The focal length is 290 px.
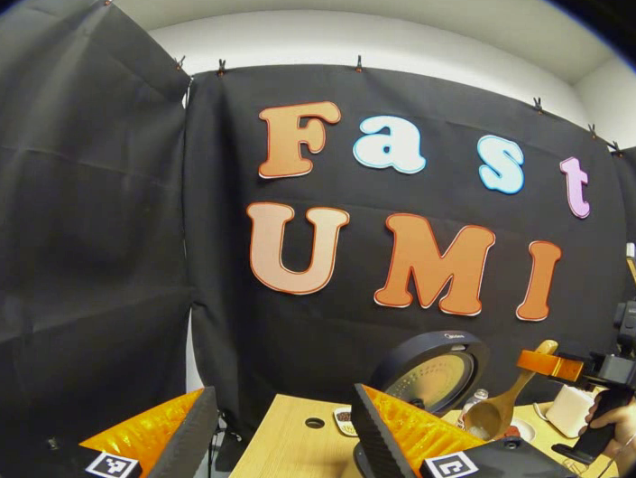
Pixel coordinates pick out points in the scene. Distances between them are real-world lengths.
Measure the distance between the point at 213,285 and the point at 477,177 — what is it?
102.3 centimetres

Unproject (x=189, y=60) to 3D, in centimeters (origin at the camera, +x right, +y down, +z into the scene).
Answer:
(-49.9, -89.6, 92.9)

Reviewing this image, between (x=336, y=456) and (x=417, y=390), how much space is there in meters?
0.327

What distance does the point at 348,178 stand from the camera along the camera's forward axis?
2.968ft

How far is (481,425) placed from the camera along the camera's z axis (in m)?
0.310

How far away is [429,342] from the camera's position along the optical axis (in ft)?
1.254

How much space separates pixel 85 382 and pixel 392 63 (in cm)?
154.5

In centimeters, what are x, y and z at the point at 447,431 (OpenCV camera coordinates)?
(5.5, 8.2, 8.1)

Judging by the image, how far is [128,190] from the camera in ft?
2.162

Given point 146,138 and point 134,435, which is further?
point 146,138

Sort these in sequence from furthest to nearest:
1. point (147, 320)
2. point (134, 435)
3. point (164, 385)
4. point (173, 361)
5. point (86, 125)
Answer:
point (173, 361), point (164, 385), point (147, 320), point (86, 125), point (134, 435)

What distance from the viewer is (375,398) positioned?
0.395ft

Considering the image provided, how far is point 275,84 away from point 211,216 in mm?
628

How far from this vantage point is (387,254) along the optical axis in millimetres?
868

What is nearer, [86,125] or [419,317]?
[86,125]

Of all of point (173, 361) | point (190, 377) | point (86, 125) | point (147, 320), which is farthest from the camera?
point (190, 377)

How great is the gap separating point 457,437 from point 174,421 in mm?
117

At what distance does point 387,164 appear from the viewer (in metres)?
0.900

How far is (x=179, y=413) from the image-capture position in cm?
9.5

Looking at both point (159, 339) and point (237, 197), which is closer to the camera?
point (159, 339)

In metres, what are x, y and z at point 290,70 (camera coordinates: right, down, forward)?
(-0.081, -0.757, 0.958)

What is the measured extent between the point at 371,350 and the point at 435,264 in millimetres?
371

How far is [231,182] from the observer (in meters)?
0.979
